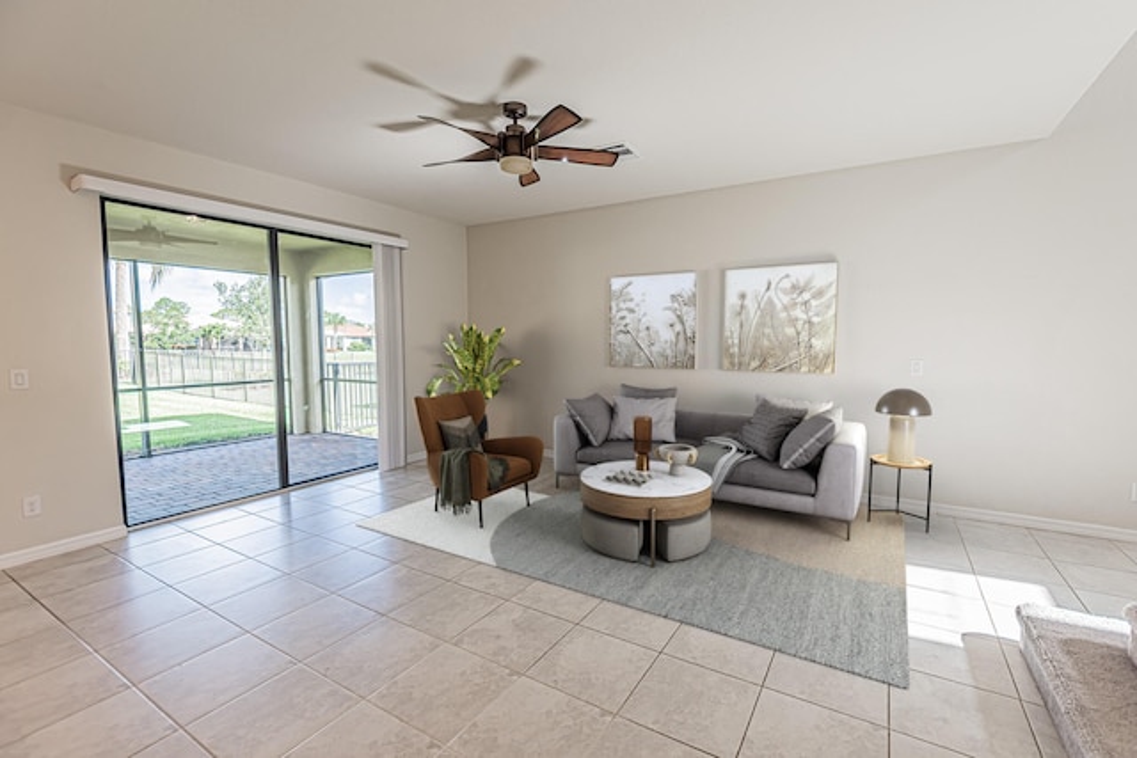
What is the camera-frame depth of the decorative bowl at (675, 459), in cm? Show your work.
Opposite edges: (657, 455), (697, 455)
Actual size parallel to the image plane ≈ 27.9 cm
Size in pixels = 697 − 657 = 40 px
Focal length ≈ 510 px
Distance from the camera = focal length × actual size / size in pixels = 510 × 27.9 / 40 = 355.7 cm
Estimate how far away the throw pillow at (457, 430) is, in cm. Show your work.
Opposite edges: (440, 433), (481, 433)
Actual size parallel to the image plane ≈ 33.3 cm
Size in pixels = 481 − 440 = 41 px
Distance from the camera = focal length × actual size / size in pixels = 510 × 33.3 / 41 = 414.2 cm
